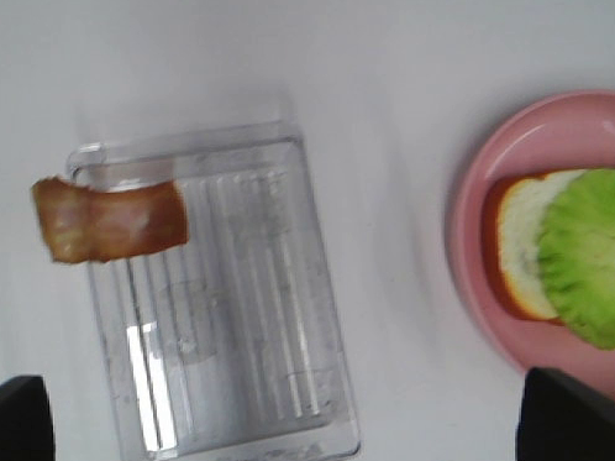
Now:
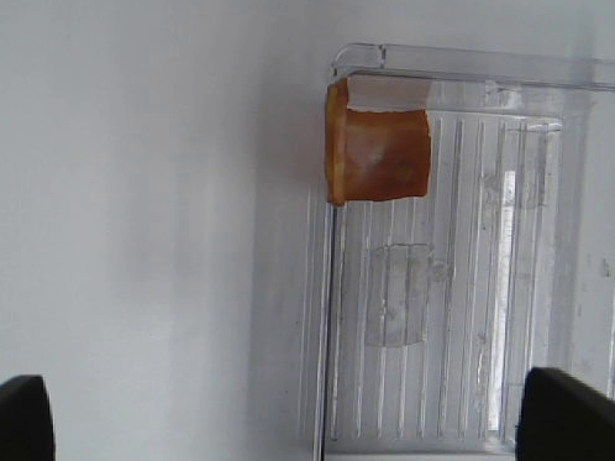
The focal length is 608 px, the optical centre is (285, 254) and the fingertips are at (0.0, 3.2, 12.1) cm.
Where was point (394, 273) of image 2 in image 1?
[180, 306]
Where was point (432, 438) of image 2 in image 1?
[239, 428]
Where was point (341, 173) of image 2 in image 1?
[68, 241]
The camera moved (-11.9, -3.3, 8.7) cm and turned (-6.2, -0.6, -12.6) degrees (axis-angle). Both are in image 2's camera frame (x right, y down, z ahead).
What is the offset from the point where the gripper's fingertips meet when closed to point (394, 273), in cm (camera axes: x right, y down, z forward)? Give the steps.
In image 1: (180, 306)
Lens distortion: small
Corrected for the turn = (180, 306) rotated by (6.2, 0.6, 12.6) degrees = (185, 217)
Disparity in x = 185 - 394 = -209 px
Pixels from centre = 185 - 285 = -100 px
Depth = (focal length * move right - pixels from centre * move ahead) / disparity = (608 * (-11.9) - (-100) * 8.7) / (-209) = (-7235.2 - (-870)) / (-209) = -6365.2 / (-209) = 30.5 cm
Right of the camera = (x - centre x) * depth / focal length = (394 - 285) * 30.5 / 608 = 5.5 cm
Down from the camera = (y - centre y) * depth / focal length = (273 - 254) * 30.5 / 608 = 1.0 cm
From the fingertips = (right, down, depth) - fingertips = (5.5, 1.0, 30.5) - (0.0, 3.2, 12.1) = (5.5, -2.2, 18.4) cm
Would closing now pinch that exact spot? no
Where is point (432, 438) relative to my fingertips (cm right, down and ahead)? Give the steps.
In image 1: (239, 428)
Lens distortion: small
Corrected for the turn = (239, 428) rotated by (6.2, 0.6, 12.6) degrees = (218, 346)
Disparity in x = 218 - 432 = -214 px
Pixels from centre = 218 - 285 = -67 px
Depth = (focal length * move right - pixels from centre * move ahead) / disparity = (608 * (-11.9) - (-67) * 8.7) / (-214) = (-7235.2 - (-582.9)) / (-214) = -6652.3 / (-214) = 31.1 cm
Right of the camera = (x - centre x) * depth / focal length = (432 - 285) * 31.1 / 608 = 7.5 cm
Down from the camera = (y - centre y) * depth / focal length = (438 - 254) * 31.1 / 608 = 9.4 cm
From the fingertips = (right, down, depth) - fingertips = (7.5, 9.4, 31.1) - (0.0, 3.2, 12.1) = (7.5, 6.2, 19.0) cm
Would closing now pinch that exact spot? no
